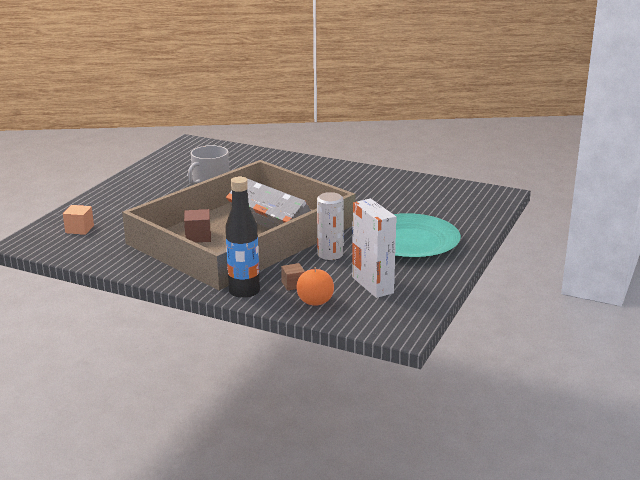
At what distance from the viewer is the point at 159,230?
6.185 ft

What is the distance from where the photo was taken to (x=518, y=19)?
4339 millimetres

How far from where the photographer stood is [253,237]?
5.709ft

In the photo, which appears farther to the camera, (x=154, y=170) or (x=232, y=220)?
(x=154, y=170)

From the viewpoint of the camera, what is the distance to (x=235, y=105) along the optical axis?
443.9 centimetres

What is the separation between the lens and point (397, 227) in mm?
2043

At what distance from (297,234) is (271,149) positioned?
61.0 cm

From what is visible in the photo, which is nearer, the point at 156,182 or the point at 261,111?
the point at 156,182

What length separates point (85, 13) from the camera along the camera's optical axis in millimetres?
4206

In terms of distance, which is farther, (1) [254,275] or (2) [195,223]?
(2) [195,223]

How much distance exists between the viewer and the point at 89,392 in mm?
2536

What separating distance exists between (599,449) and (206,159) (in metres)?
1.196

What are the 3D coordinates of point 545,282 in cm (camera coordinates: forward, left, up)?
(306.8, -74.0, -14.0)

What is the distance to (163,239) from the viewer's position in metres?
1.886

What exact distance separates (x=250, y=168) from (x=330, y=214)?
39.2 cm

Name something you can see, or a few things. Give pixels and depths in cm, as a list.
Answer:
- box (373,247): 174.5 cm
- block (78,219): 202.1 cm

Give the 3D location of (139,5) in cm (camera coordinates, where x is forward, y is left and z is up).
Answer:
(420.5, 81.2, 105.5)

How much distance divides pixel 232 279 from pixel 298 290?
0.133m
